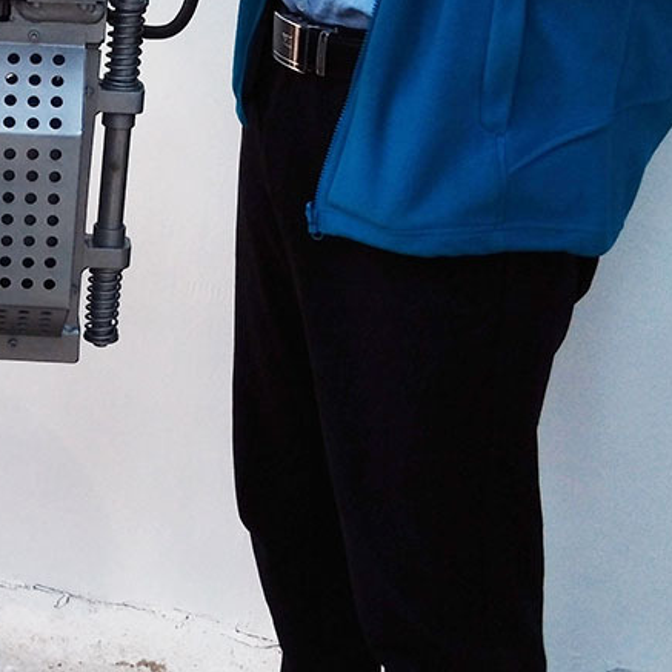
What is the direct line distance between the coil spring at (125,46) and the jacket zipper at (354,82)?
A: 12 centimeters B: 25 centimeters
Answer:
B
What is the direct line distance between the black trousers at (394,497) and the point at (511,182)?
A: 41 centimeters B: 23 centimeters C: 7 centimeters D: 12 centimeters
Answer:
A
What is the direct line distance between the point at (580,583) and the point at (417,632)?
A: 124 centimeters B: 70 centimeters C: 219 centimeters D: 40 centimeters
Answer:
B
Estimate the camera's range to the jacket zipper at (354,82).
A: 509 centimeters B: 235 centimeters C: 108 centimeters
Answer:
B
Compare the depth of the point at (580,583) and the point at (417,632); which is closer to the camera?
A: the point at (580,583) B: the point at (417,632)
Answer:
B
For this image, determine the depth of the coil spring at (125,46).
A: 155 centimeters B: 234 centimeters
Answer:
B
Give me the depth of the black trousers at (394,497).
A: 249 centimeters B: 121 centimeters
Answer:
A
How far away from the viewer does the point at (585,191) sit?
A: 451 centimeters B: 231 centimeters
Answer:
B
